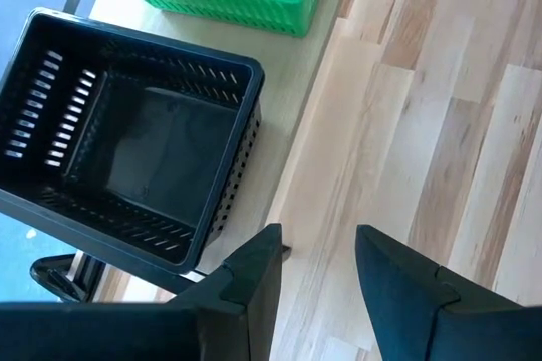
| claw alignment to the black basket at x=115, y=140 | left by 14.2 centimeters; up by 0.4 centimeters |
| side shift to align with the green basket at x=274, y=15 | left by 2.4 centimeters |
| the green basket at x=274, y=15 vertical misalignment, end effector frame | up by 8.5 centimeters |
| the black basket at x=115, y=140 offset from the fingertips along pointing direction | 13.5 centimeters |
